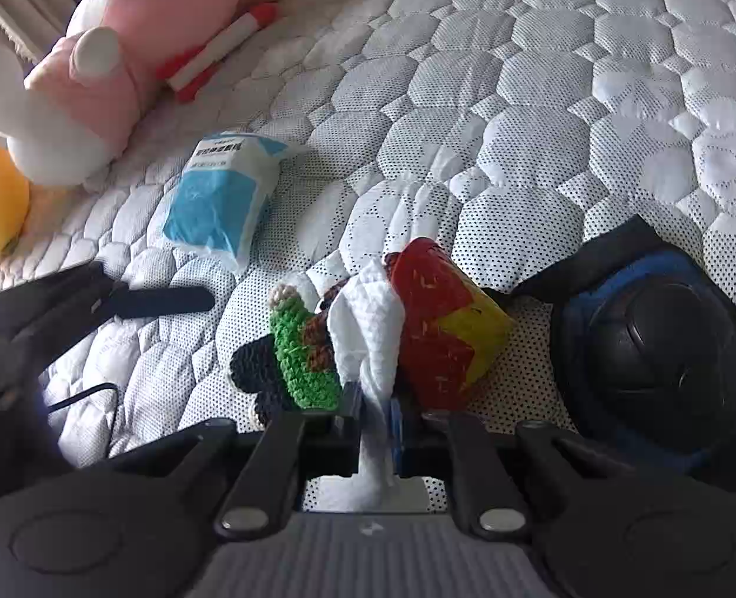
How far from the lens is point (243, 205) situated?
0.923 ft

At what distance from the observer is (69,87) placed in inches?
13.80

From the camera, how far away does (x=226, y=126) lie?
1.287 feet

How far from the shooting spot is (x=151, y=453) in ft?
0.236

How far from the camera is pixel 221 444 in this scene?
0.252 feet

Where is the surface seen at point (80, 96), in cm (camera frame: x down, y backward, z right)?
(-21.9, -36.3, -31.4)

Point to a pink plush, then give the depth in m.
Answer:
(136, 51), 0.391 m

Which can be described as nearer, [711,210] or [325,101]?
[711,210]

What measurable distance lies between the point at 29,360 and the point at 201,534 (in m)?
0.133

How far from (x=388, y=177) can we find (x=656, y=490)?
0.252 metres

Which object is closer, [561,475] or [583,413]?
[561,475]

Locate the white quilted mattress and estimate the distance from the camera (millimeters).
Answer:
(577, 88), 254 millimeters

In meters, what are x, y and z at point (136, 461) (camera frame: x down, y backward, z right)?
(0.030, -0.069, -0.042)

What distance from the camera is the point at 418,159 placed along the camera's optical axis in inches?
10.84

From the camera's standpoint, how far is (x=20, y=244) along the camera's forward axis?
0.508 metres

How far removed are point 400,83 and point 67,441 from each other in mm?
406

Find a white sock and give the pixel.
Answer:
(372,317)

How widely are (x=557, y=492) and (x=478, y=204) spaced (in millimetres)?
203

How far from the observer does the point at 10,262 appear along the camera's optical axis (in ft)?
1.646

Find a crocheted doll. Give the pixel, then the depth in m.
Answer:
(448, 328), 0.158 m

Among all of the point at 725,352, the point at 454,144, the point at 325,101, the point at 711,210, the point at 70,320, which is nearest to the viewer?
the point at 725,352
